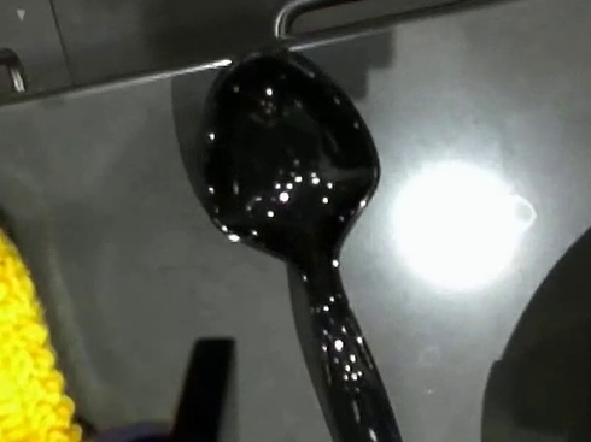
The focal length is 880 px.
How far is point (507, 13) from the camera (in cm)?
29.0
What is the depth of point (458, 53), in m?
0.292
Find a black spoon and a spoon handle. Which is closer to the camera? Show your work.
Black spoon: pixel (291, 159), depth ~ 26.6 cm
Spoon handle: pixel (355, 400), depth ~ 30.1 cm
Depths: 26.6 < 30.1
Closer to the camera: black spoon
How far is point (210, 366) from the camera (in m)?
0.142
